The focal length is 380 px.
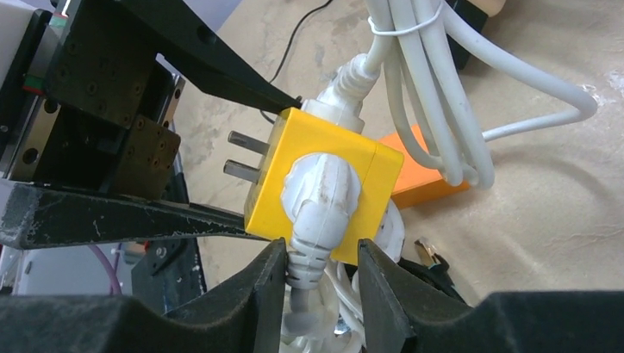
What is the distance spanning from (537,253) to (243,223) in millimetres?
175

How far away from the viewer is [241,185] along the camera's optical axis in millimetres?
445

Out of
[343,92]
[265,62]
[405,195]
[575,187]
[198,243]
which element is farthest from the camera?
[265,62]

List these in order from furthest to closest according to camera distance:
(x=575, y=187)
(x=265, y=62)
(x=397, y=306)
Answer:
(x=265, y=62) → (x=575, y=187) → (x=397, y=306)

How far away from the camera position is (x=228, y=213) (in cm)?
19.6

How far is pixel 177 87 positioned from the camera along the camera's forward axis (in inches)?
8.51

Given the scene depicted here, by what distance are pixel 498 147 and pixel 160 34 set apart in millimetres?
224

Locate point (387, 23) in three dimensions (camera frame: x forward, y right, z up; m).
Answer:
(0.137, 0.028, 0.057)

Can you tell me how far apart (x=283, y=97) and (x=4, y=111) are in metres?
0.113

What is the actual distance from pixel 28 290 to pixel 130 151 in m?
0.838

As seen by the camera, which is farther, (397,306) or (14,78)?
(14,78)

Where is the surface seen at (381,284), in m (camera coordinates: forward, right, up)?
(0.088, 0.017, -0.026)

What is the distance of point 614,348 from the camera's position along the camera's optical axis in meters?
0.030

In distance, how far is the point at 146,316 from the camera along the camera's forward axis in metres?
0.038

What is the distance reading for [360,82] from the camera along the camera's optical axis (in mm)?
161

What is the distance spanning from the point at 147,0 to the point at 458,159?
144 mm

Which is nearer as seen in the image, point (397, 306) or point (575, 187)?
point (397, 306)

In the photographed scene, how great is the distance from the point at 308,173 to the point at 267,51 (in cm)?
40.9

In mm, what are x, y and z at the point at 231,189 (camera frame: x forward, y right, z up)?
(456, -97, -16)

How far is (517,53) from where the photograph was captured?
10.75 inches

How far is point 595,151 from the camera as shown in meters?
0.218

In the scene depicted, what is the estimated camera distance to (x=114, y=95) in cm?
16.0

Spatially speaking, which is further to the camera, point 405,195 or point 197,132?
point 197,132
